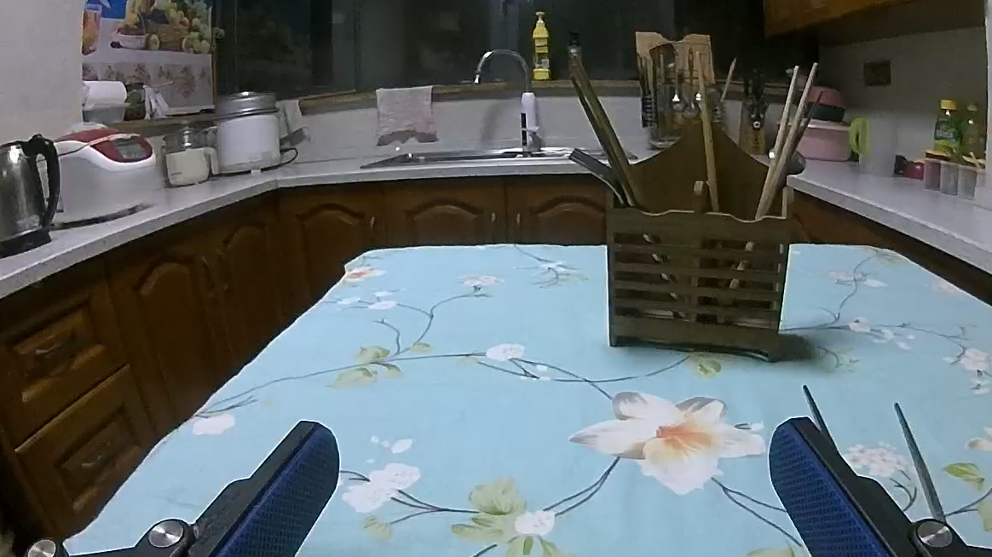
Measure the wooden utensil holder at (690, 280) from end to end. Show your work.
Actual size ≈ 14.2 cm
Edge pixels: (607, 277), (783, 288)
Apparent size = √((783 - 607)² + (288 - 277)²) = 176 px
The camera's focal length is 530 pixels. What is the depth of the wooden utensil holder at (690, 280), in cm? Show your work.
Depth = focal length × actual size / apparent size = 530 × 14.2 / 176 = 42.8 cm
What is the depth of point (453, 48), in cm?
196.5
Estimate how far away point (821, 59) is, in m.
1.88
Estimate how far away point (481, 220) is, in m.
1.44
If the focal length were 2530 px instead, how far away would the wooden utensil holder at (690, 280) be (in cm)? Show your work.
Depth = focal length × actual size / apparent size = 2530 × 14.2 / 176 = 204.1 cm
